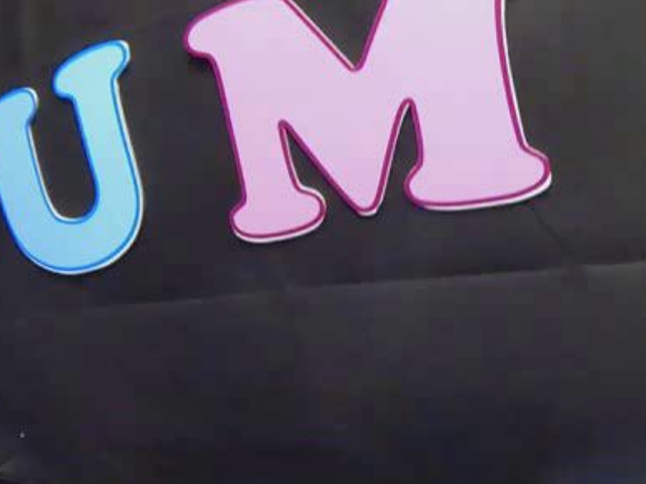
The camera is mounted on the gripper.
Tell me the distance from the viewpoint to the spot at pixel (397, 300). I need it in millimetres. It's roughly 597 millimetres from the lens.
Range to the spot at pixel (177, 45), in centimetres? Its depth is about 58.3 centimetres.
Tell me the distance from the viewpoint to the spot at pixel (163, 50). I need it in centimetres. I'd estimate 58.9 centimetres.
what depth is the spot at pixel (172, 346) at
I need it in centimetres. I'd say 71.8 centimetres.
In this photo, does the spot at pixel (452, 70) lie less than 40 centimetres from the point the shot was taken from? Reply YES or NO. NO.
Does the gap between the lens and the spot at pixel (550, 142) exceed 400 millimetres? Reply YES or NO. YES.
